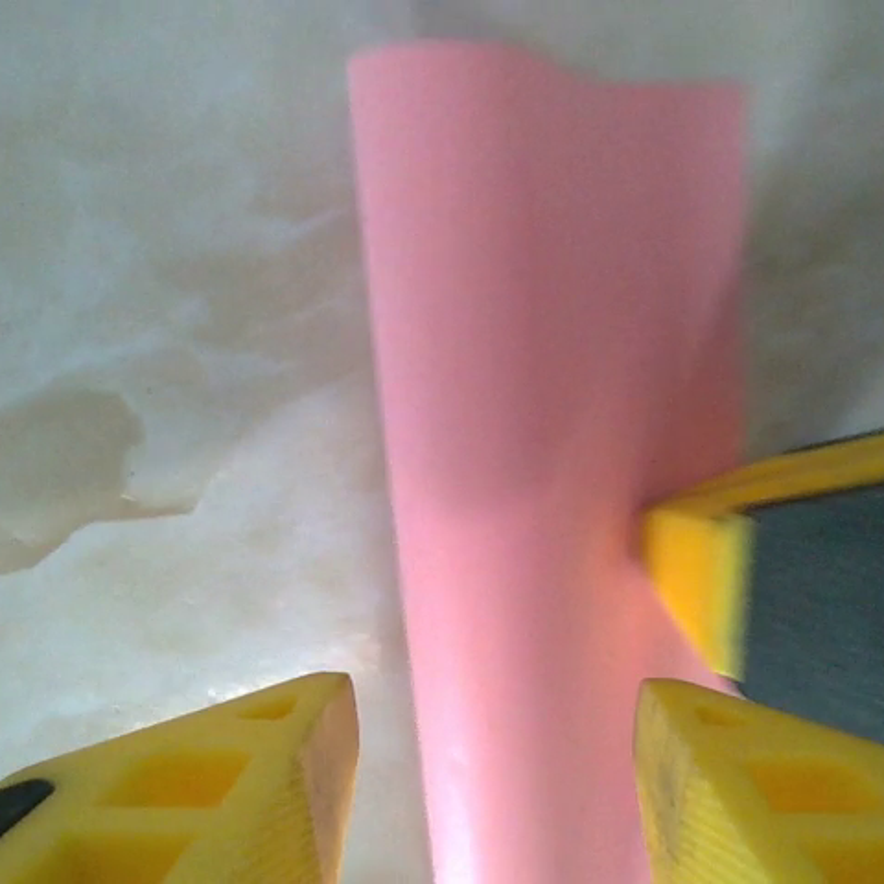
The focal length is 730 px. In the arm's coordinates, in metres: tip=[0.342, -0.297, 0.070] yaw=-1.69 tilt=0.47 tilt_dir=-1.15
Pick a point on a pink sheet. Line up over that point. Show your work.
Pink sheet: pixel (553, 212)
Going straight down, the gripper lands at: (381, 562)
Error right in the image ≈ 0.035 m
Error up in the image ≈ 0.069 m
Image right, in the arm's axes = (cos(yaw), sin(yaw)) = (cos(-1.69), sin(-1.69)) = (-0.119, -0.993)
Image up, in the arm's axes = (-sin(yaw), cos(yaw)) = (0.993, -0.119)
Move = error right × image right + error up × image up = 0.035 × (-0.119, -0.993) + 0.069 × (0.993, -0.119) = (0.064, -0.043) m
Goal = tip + move = (0.342, -0.297) + (0.064, -0.043) = (0.406, -0.340) m
Distance to move = √(0.064² + (-0.043)²) = 0.077 m
Lined up to begin with (within 0.02 m)? 0.077 ≥ 0.02, so no
